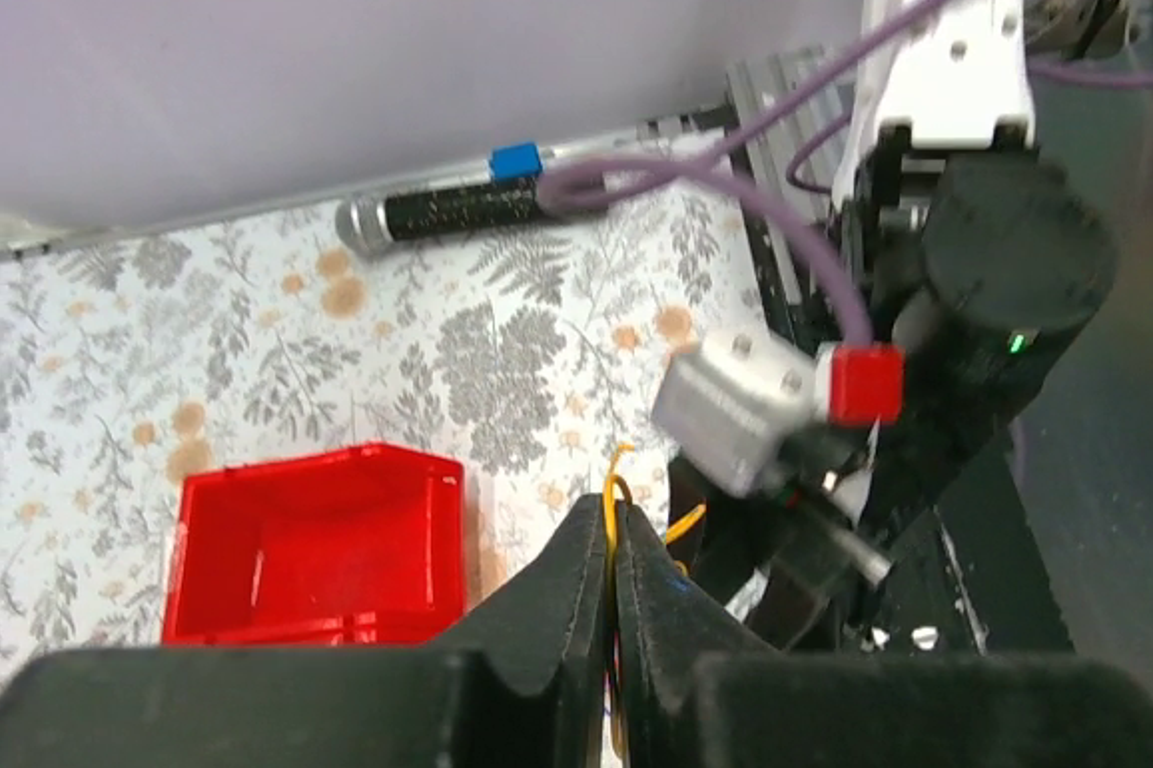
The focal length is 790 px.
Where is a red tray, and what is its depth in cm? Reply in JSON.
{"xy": [330, 547], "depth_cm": 57.0}
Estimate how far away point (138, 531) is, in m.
0.601
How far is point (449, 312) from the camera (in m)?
0.646
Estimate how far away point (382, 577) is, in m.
0.556
